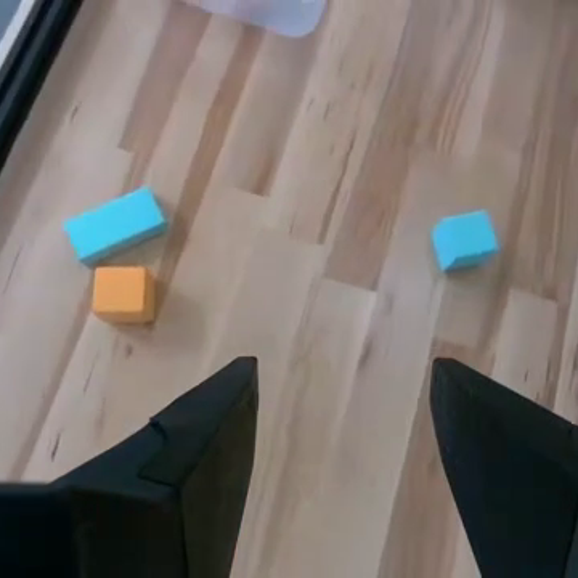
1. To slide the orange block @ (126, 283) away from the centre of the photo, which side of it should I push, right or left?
Right.
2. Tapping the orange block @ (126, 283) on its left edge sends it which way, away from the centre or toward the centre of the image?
Toward the centre.
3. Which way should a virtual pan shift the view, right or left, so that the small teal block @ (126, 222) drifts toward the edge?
Right.
